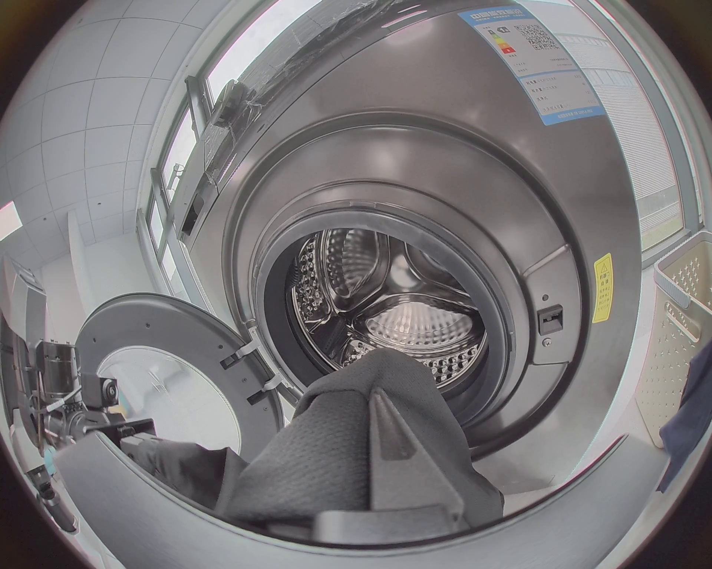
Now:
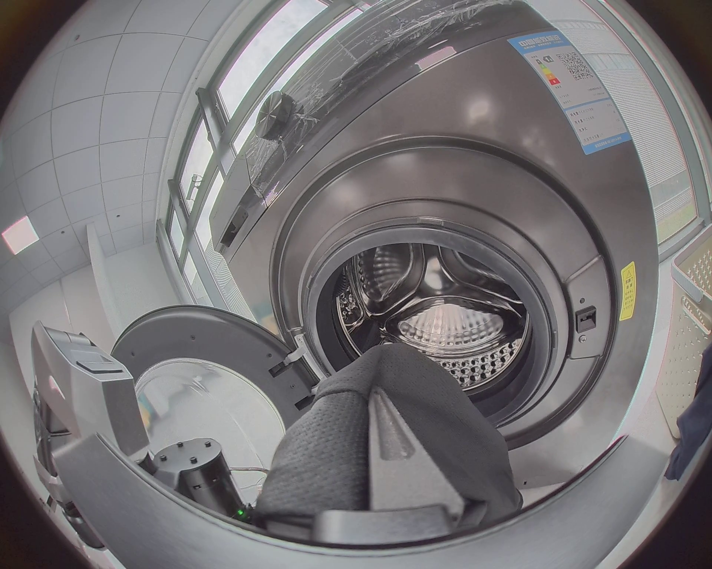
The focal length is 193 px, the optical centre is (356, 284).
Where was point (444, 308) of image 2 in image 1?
[413, 306]
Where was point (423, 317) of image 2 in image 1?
[392, 315]
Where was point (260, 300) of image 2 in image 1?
[215, 290]
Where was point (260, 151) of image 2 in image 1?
[214, 138]
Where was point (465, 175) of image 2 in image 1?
[401, 153]
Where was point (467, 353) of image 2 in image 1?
[436, 353]
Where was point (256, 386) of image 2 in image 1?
[208, 378]
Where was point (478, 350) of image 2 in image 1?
[446, 351]
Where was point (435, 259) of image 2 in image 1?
[401, 256]
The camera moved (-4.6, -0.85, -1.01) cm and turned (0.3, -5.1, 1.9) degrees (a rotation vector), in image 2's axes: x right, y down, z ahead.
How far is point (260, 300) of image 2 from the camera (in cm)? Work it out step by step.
In image 1: (215, 290)
Lens distortion: too large to triangulate
Estimated depth ≈ 33.0 cm
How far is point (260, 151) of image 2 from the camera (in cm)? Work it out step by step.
In image 1: (214, 138)
Lens distortion: too large to triangulate
Estimated depth ≈ 19.7 cm
